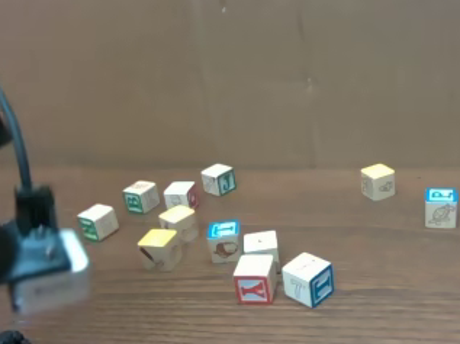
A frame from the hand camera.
In this frame rotated by 180 degrees, is the green-faced cube at (141,195) to the left or right of the pale cube at (308,269)?
right

Suppose the green-faced cube at (141,195) and the pale cube at (308,269) were aligned directly in front of the lens, one behind the other. Which would hide the other, the pale cube at (308,269) or the green-faced cube at (141,195)?
the pale cube

If the image were rotated 90 degrees clockwise, would the pale cube at (308,269) be below or above the green-faced cube at (141,195)?
below

